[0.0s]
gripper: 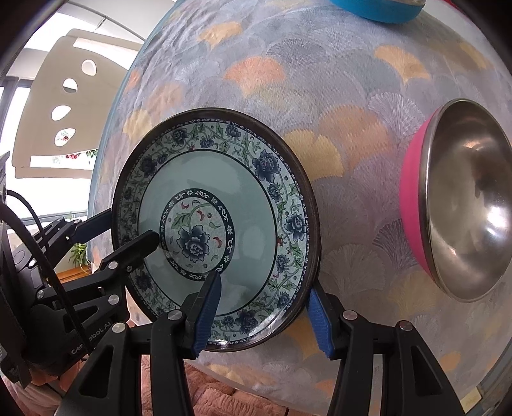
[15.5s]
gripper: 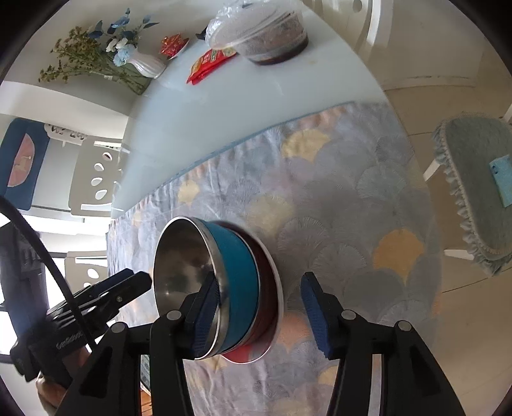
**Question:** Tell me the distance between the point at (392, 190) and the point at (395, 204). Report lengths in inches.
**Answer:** 0.5

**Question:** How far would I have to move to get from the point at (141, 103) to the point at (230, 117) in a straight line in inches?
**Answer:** 21.0

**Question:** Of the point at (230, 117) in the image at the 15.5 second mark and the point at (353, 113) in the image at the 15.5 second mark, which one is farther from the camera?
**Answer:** point at (230, 117) in the image at the 15.5 second mark

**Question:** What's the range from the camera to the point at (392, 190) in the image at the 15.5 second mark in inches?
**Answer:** 5.7

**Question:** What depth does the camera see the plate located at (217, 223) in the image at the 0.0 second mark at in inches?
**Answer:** 5.4

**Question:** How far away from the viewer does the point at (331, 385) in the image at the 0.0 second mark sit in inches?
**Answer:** 5.2

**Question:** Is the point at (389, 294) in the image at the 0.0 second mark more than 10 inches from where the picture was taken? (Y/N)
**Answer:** N.

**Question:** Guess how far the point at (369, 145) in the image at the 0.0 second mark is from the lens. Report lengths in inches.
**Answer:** 4.3

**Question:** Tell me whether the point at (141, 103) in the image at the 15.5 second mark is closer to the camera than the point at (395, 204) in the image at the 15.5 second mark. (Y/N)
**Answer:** N.

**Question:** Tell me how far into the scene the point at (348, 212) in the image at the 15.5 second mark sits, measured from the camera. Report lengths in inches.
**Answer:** 6.6

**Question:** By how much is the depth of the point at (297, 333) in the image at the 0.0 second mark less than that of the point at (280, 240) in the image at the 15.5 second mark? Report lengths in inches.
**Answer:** 2.1

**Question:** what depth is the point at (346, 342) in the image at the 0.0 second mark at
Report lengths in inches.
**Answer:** 2.6

